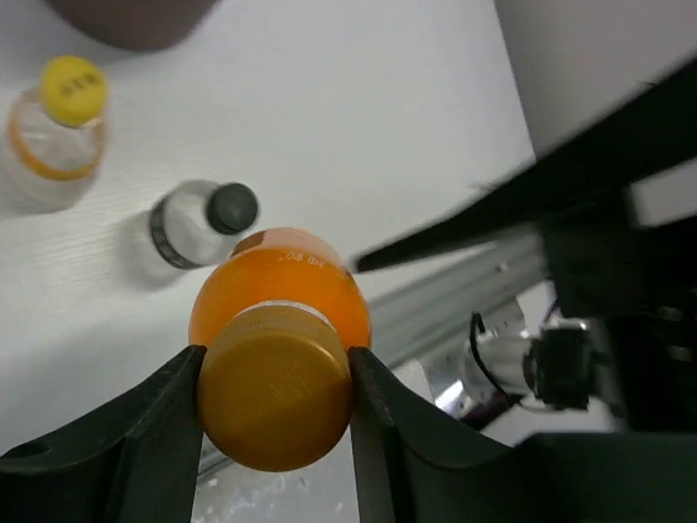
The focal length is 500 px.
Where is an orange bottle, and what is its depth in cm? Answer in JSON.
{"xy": [280, 313], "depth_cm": 12.8}
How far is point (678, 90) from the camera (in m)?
0.118
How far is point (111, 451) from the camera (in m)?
0.073
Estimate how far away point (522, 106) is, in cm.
68.6
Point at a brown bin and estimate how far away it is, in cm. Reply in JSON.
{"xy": [129, 20], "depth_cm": 36.2}
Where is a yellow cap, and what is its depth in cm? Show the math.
Pixel: (72, 84)
Edges: (62, 122), (83, 60)
Span in the image = √((83 − 62)² + (122 − 60)²) = 65 px
True span ≈ 3.3 cm
Depth = focal length × true span ÷ span in the image = 500 × 3.3 ÷ 65 = 25.4 cm
